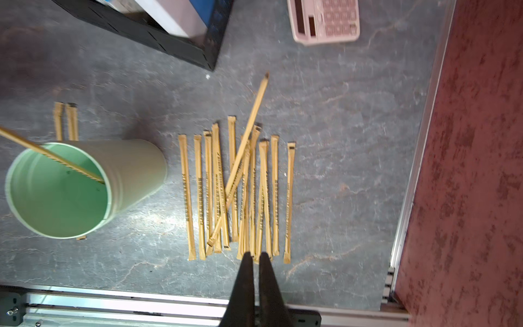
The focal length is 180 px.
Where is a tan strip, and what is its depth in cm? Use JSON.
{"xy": [182, 138], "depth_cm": 35.6}
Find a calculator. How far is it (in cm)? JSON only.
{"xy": [324, 21], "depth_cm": 33.3}
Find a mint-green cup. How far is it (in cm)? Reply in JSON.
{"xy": [60, 203], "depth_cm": 24.1}
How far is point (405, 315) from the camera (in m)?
0.440
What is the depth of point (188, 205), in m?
0.372
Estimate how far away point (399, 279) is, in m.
0.477
